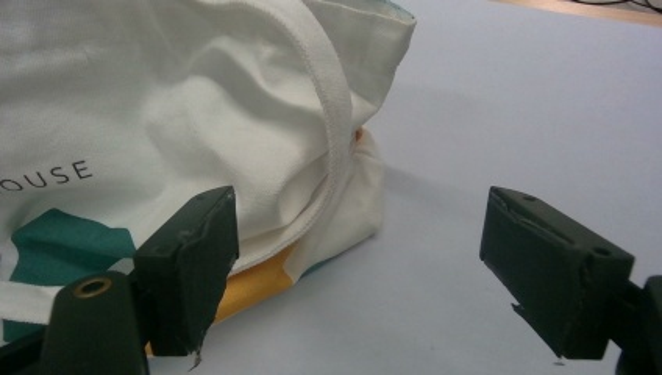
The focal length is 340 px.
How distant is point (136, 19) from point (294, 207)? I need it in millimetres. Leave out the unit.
119
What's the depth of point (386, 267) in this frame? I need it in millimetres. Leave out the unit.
196
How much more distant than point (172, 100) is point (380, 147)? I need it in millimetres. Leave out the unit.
75
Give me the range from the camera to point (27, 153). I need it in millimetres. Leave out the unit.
158
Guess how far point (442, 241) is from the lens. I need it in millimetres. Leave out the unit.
202
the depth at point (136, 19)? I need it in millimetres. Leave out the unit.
161
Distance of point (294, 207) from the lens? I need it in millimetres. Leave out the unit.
149
